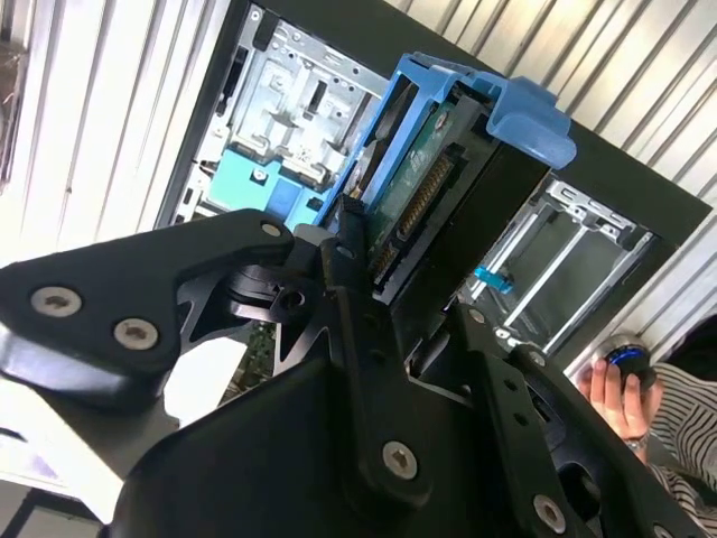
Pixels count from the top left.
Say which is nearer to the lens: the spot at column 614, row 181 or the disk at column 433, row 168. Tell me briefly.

The nearer one is the disk at column 433, row 168.

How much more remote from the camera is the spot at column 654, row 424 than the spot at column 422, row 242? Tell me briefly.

Around 760 millimetres, I think.

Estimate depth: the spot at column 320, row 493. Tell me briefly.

Looks like 61 millimetres.

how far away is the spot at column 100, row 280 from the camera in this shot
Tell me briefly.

Roughly 73 millimetres from the viewpoint.

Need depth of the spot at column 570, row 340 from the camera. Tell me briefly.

Estimated at 376 millimetres.

